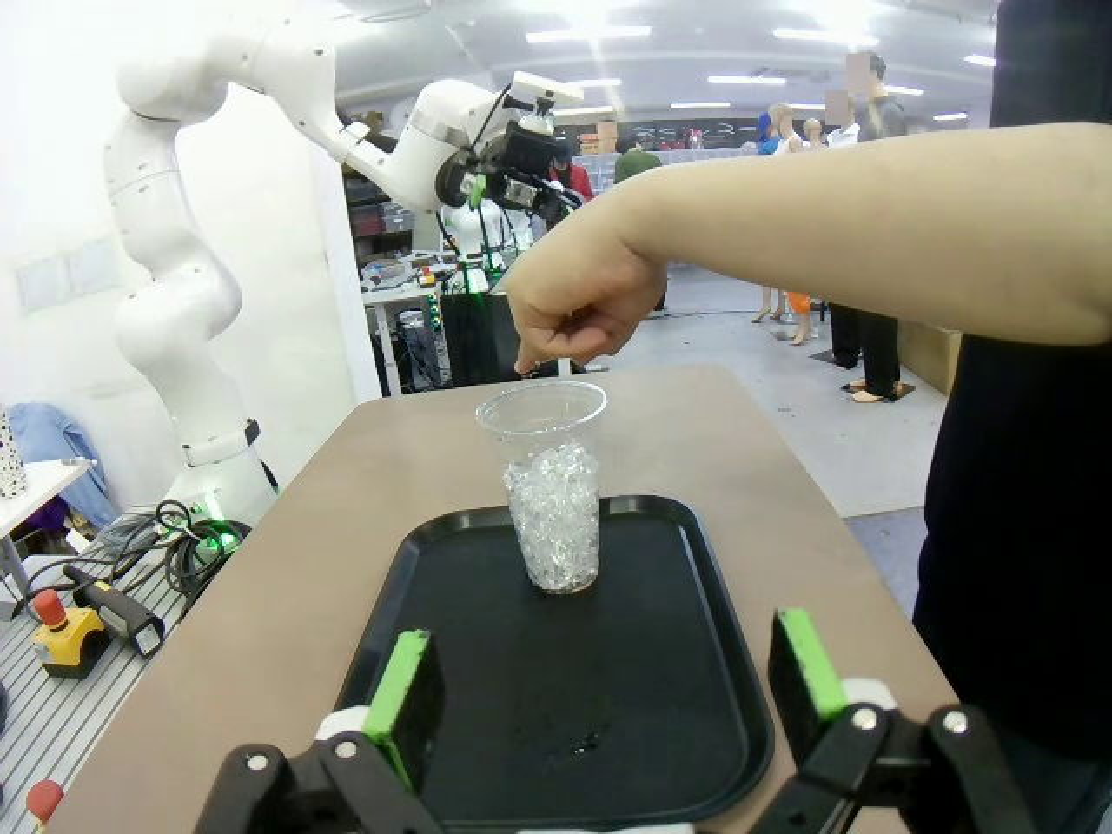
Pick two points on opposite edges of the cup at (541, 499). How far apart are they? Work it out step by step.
Real span ≈ 15.1 cm
Edge pixels: (541, 383), (541, 589)
Span in pixels = 589 − 383 = 206 px
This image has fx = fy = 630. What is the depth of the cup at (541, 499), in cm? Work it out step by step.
Depth = focal length × real span / span in pixels = 630 × 15.1 / 206 = 46.2 cm
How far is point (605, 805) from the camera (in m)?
0.280
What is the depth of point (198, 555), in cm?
77.1
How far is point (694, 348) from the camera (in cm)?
435.4
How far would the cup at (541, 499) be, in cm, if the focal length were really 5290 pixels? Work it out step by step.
Depth = focal length × real span / span in pixels = 5290 × 15.1 / 206 = 387.8 cm
